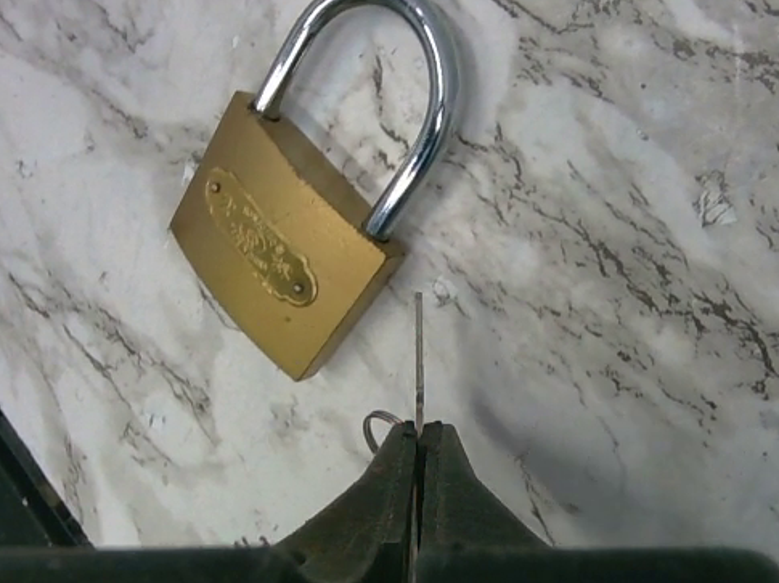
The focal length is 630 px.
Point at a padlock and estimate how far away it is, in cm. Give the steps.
Pixel: (265, 224)
Endpoints: (221, 306), (441, 13)
Apparent size = √((441 - 221)² + (306 - 13)²) = 366 px
Physical size ≈ 10.0 cm
Distance from the camera = focal length × physical size / apparent size = 630 × 10.0 / 366 = 17.2 cm
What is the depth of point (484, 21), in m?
0.148
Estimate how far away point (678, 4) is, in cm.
12.8
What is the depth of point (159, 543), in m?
0.255
